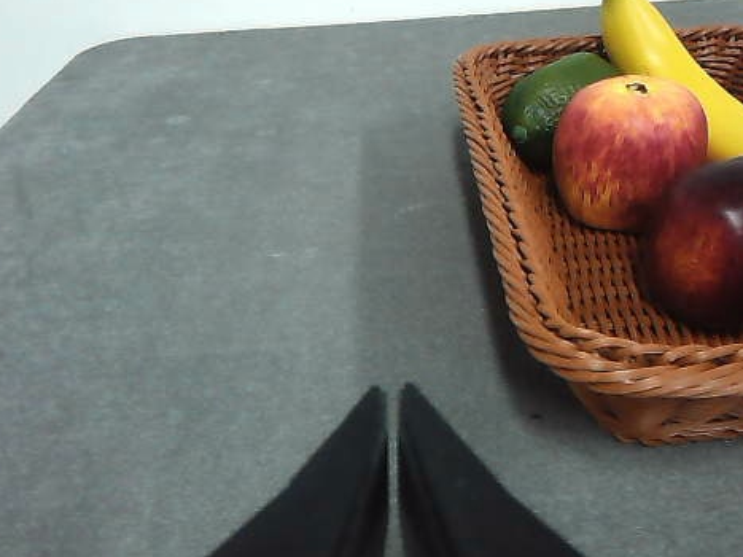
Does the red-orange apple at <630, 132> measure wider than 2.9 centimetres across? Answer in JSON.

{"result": true}

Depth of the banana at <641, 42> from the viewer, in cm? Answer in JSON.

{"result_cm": 39}

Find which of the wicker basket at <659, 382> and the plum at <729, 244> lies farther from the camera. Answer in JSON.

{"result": "plum"}

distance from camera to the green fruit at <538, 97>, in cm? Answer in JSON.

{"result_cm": 39}

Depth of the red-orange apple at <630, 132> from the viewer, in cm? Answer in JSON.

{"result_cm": 32}

